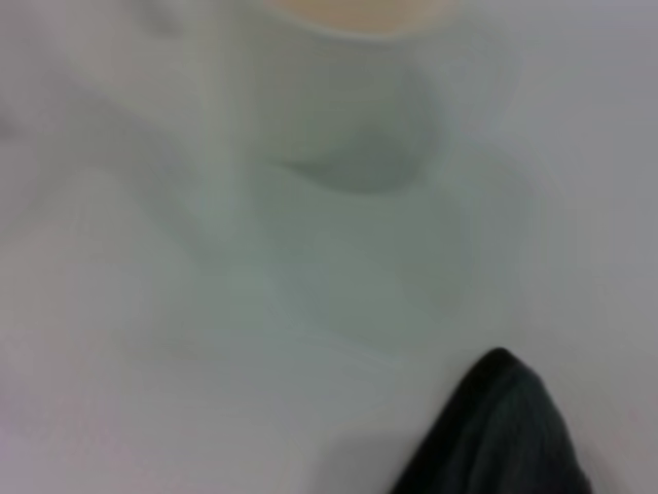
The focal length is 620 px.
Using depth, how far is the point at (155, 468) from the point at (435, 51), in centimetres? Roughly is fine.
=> 20cm
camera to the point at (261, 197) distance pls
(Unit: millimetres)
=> 224mm
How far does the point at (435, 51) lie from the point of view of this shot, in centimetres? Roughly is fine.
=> 27cm
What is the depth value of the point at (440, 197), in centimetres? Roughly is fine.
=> 24cm
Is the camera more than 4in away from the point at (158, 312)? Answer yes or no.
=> Yes
